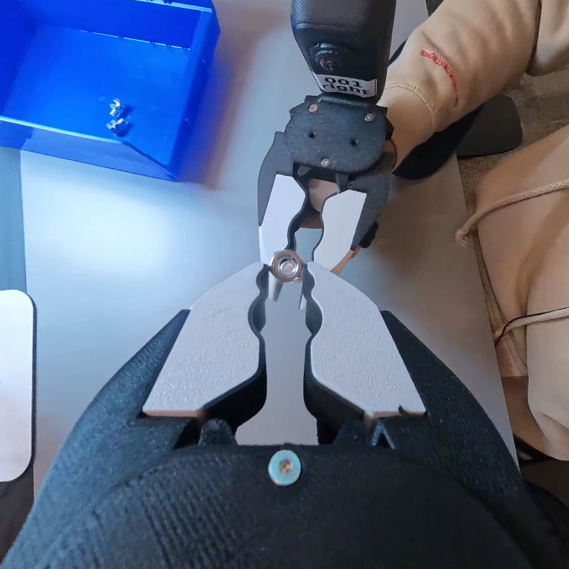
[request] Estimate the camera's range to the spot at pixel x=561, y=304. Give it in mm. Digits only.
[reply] 239
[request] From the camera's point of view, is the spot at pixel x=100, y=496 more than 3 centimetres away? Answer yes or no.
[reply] yes
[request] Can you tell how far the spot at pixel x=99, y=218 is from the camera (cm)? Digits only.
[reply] 35.0
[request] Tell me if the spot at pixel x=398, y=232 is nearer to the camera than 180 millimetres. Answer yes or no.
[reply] no
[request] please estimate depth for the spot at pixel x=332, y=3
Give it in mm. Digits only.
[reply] 110
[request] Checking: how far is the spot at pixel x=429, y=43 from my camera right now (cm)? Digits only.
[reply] 24.2
